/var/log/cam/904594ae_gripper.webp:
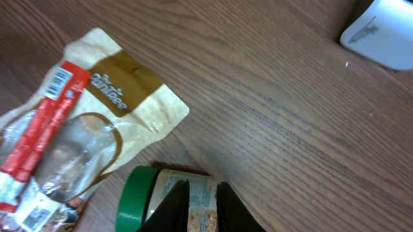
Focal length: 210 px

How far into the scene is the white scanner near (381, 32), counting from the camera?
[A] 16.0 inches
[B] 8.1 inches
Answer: B
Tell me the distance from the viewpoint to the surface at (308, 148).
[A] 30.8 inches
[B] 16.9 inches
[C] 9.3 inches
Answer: C
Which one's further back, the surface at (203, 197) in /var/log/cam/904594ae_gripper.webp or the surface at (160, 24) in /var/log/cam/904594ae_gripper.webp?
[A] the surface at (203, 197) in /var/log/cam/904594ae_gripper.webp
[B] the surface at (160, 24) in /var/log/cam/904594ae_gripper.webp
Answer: B
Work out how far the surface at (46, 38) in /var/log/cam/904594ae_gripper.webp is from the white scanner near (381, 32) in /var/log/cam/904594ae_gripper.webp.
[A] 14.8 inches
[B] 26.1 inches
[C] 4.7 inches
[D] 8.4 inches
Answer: A
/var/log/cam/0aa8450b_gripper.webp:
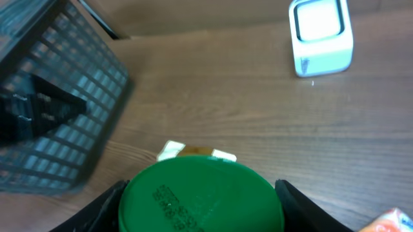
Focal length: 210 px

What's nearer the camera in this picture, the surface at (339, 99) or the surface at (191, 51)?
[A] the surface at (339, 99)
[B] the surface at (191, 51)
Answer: A
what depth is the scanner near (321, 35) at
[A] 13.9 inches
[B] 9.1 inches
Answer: A
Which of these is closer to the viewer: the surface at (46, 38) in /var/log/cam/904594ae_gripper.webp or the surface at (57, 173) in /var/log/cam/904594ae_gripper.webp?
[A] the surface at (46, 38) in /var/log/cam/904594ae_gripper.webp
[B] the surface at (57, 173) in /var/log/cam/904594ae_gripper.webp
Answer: B
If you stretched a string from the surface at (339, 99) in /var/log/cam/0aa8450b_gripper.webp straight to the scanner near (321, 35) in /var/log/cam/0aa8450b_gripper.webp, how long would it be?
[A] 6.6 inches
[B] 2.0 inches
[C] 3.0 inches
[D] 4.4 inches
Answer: D
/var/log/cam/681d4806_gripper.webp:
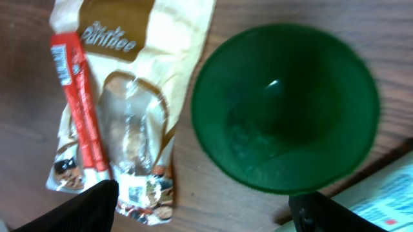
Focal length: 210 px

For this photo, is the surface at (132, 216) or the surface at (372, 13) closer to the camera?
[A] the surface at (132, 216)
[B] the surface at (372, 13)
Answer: B
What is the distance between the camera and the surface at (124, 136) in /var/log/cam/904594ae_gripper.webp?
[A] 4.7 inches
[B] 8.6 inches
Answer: B
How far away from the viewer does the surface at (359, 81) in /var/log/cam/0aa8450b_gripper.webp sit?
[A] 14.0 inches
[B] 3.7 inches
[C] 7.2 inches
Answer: A
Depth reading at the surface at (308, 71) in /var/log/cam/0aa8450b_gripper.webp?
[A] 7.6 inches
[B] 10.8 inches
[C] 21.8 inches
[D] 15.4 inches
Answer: D
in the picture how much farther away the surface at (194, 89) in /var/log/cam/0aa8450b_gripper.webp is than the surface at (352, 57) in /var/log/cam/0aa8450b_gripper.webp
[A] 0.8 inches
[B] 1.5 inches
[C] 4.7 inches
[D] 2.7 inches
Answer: C
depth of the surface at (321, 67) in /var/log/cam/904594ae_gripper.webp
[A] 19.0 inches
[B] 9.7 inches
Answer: B
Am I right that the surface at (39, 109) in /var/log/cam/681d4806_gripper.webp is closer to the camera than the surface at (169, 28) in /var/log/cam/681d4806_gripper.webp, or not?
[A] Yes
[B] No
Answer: B
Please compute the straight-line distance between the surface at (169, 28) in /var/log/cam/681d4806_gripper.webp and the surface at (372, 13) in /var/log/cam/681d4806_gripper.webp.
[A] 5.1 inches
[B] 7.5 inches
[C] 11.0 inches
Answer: A
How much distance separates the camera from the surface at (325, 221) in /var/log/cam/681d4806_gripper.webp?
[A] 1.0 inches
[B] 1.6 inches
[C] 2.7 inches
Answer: C
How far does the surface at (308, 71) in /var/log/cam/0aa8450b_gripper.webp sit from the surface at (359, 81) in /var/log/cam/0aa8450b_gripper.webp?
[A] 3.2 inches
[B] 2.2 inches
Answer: A
